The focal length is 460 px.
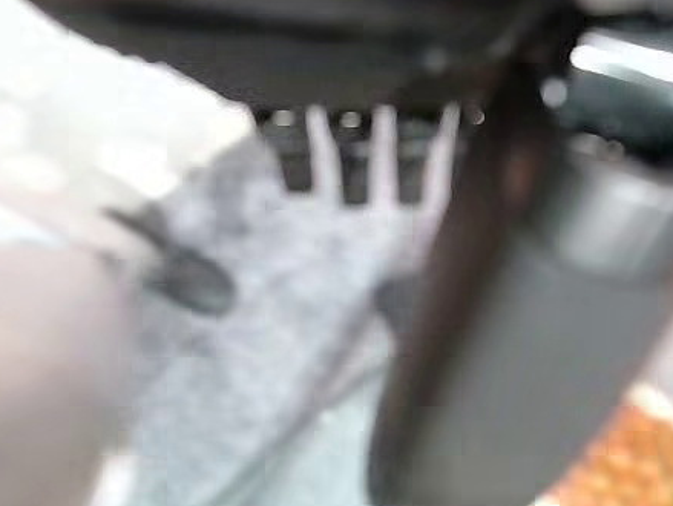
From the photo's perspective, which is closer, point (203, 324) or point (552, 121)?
point (552, 121)

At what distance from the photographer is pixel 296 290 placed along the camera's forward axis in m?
0.60

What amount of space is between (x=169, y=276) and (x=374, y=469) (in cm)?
51.9

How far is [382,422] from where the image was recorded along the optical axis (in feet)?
0.26

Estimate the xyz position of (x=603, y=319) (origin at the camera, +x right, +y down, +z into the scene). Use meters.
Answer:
(0.029, 0.007, 0.048)

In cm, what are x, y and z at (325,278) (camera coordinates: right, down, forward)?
(-1.2, 3.3, 60.7)

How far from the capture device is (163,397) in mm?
582

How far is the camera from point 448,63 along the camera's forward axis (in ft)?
0.18

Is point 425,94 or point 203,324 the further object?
point 203,324

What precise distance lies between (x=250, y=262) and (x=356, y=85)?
53.9cm

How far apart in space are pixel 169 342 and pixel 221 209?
17.1 centimetres

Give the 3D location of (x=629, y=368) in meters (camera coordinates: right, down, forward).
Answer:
(0.034, 0.014, 0.052)

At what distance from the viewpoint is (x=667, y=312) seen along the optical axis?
4.6 cm

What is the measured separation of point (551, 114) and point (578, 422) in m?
0.04

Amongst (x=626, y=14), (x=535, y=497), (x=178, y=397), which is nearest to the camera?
(x=626, y=14)

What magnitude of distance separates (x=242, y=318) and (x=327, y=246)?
0.14 metres

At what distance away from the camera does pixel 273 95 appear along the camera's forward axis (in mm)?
69

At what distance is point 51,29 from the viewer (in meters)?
0.51

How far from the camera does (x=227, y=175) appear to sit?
573 millimetres

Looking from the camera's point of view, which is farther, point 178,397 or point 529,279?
point 178,397

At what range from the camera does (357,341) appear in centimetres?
61.5

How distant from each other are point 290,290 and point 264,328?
5.7 centimetres

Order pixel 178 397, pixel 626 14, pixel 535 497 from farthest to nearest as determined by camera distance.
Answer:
1. pixel 178 397
2. pixel 535 497
3. pixel 626 14
